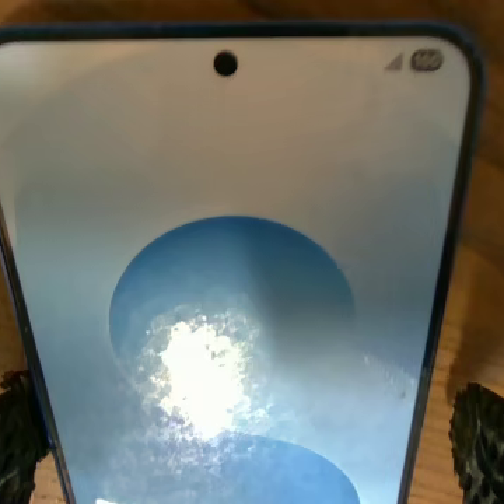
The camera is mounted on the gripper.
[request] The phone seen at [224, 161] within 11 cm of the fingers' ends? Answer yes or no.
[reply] Yes.
